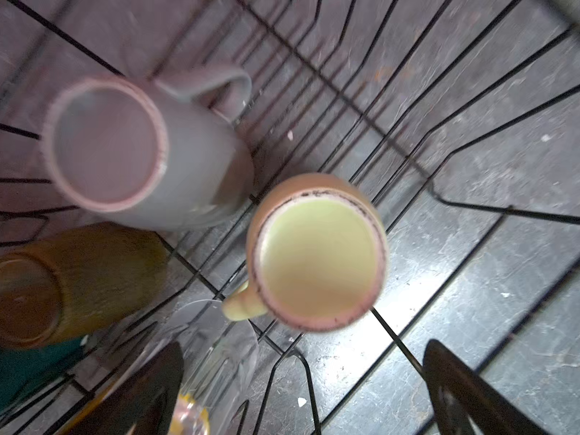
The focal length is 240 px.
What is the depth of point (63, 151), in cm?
10.2
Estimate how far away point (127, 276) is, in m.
0.17
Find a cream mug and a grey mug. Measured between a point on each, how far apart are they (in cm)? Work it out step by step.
Cream mug: at (319, 256), depth ≈ 10.2 cm
Grey mug: at (138, 150), depth ≈ 10.3 cm
Offset across the image ≈ 8.7 cm
Depth offset = 10.3 − 10.2 = 0.1 cm
Distance = √(offset across the image² + depth offset²) = √(8.7² + 0.1²) = 8.7 cm
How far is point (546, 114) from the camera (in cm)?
22.3
